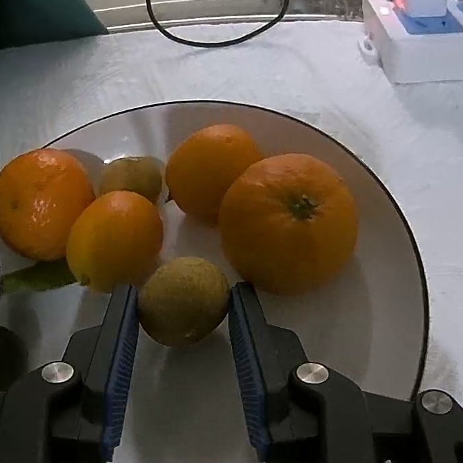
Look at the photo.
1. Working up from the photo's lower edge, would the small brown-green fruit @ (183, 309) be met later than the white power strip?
No
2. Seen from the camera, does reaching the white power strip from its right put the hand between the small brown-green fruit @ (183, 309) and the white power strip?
No
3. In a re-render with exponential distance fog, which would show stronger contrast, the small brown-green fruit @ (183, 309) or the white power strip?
The small brown-green fruit
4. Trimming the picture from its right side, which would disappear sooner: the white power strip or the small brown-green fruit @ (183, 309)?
The white power strip
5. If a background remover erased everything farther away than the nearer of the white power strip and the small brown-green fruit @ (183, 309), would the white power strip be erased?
Yes
